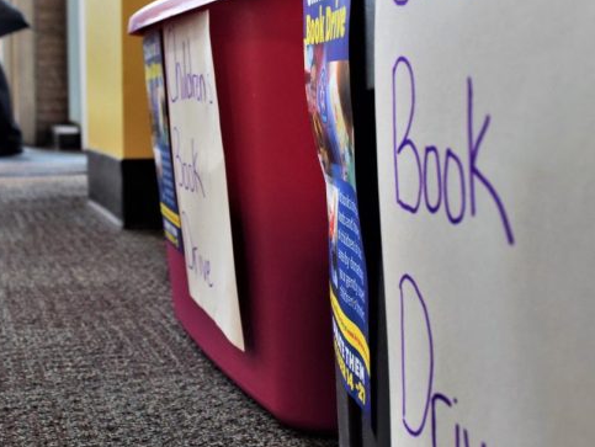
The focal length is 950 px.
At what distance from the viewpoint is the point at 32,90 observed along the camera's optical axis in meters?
5.71

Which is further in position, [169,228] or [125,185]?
[125,185]

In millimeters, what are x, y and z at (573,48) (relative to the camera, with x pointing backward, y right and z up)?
(-323, 96, 61)

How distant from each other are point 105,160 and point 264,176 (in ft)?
5.62

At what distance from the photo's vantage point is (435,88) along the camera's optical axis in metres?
0.42

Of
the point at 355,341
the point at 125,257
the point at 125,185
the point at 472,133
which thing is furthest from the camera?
the point at 125,185

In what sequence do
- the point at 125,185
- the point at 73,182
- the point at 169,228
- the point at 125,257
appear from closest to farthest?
1. the point at 169,228
2. the point at 125,257
3. the point at 125,185
4. the point at 73,182

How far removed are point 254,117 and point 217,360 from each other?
0.38m

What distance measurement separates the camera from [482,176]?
39cm

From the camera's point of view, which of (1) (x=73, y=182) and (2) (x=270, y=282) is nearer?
(2) (x=270, y=282)

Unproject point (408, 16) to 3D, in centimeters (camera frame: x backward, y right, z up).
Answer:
(-45, 5, 10)

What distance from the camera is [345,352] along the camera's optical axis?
674 millimetres

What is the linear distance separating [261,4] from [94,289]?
0.89 meters

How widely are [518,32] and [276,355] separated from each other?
0.71 meters

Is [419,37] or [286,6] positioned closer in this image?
[419,37]

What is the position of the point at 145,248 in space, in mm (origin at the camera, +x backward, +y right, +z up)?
(-2130, -335, -54)

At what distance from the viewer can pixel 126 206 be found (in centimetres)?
243

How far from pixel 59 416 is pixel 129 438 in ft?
0.37

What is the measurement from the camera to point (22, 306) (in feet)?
5.21

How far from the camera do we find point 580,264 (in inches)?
13.2

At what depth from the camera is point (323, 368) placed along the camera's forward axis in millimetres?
1013

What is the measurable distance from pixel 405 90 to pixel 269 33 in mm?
518

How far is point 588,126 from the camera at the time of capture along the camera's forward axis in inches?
12.7
